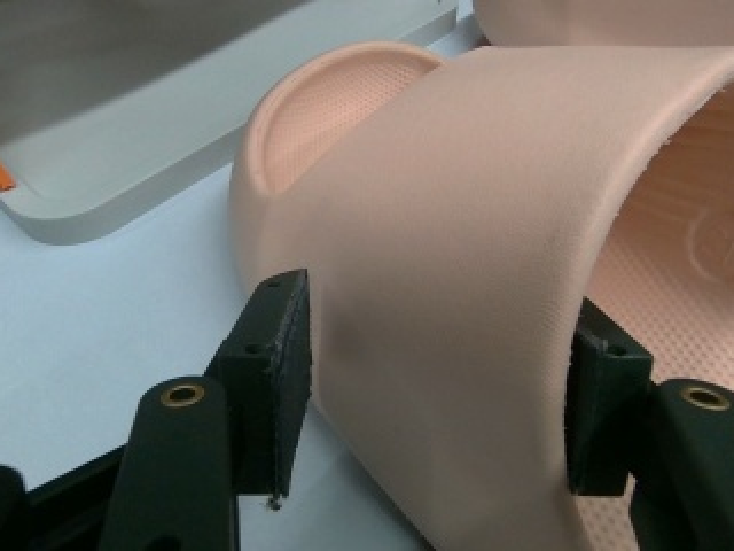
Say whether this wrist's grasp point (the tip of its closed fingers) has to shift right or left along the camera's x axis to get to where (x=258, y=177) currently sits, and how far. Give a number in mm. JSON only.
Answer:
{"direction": "left", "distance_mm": 39}

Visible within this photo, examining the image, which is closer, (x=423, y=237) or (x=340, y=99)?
(x=423, y=237)

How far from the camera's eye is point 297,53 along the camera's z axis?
23.6 cm

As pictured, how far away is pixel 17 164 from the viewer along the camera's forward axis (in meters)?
0.181

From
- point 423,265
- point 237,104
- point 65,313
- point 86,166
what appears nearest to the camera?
point 423,265

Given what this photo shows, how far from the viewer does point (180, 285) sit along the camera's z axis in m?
0.157

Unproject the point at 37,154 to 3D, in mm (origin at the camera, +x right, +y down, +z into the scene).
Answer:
(-123, -45, 184)

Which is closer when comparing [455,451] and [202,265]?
[455,451]

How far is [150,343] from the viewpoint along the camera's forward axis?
0.144 metres

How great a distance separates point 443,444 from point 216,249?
112mm

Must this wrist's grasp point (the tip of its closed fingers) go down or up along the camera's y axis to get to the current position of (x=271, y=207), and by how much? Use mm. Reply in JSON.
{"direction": "up", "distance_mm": 25}

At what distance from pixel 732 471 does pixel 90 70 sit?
26.5cm

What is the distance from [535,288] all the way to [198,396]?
0.154 ft

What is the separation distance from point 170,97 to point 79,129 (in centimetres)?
3.9

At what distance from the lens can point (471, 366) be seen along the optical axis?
74 mm

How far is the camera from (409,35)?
24.8 cm

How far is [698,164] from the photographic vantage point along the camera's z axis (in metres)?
0.118

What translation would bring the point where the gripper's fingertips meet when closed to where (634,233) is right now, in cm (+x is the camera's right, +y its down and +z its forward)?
(6.5, -1.9, 2.4)

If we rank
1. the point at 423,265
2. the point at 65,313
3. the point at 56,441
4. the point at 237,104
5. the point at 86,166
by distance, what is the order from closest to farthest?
the point at 423,265, the point at 56,441, the point at 65,313, the point at 86,166, the point at 237,104

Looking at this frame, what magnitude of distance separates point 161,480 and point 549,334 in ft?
0.163

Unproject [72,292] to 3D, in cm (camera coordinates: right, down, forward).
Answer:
(-9.2, 0.5, 15.5)

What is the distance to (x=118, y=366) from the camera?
0.457 ft

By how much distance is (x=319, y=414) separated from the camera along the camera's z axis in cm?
12.3

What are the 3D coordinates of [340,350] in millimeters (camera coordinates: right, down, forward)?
(-5, 15, 97)

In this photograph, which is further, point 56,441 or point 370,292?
point 56,441

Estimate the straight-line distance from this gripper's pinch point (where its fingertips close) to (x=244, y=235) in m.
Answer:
0.053
